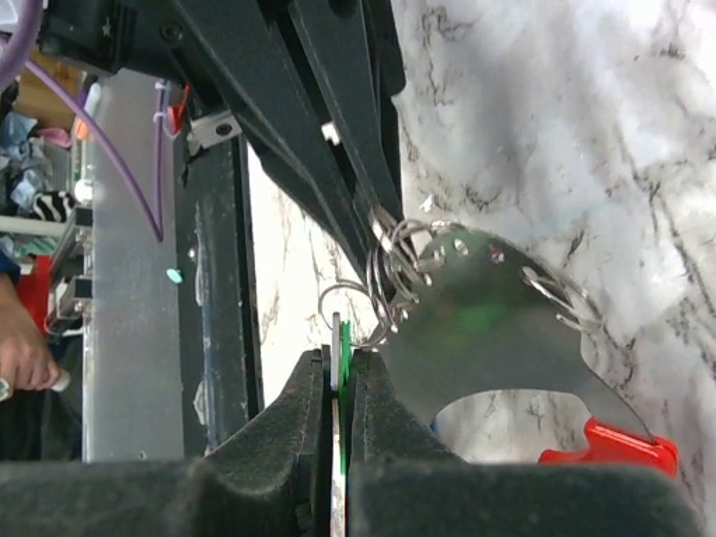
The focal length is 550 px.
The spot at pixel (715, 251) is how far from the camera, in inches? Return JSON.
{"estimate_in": 5.9}
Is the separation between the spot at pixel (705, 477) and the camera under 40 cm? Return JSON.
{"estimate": true}
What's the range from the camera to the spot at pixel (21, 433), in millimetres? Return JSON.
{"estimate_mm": 1070}
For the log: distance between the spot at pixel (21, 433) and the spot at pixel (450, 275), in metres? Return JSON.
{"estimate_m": 1.194}
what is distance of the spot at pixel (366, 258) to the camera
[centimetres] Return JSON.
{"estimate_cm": 15.5}
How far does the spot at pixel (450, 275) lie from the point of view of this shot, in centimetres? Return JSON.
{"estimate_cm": 14.7}
